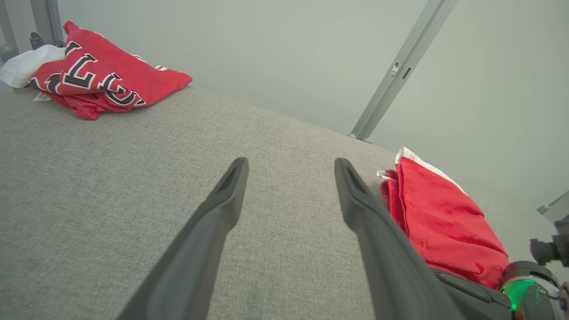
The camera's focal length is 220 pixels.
### I'd like to know which is nearer the camera: the spot at (501, 200) or the spot at (51, 202).
Closer: the spot at (51, 202)

### From this vantage point, how far off is the spot at (99, 117) (cm)?
About 25.2 centimetres from the camera.

### The spot at (93, 273) or the spot at (452, 117): which one is farther away from the camera?
I think the spot at (452, 117).

### Looking at this photo, what's the depth of the spot at (479, 45) (cm)?
59.3 centimetres, roughly.

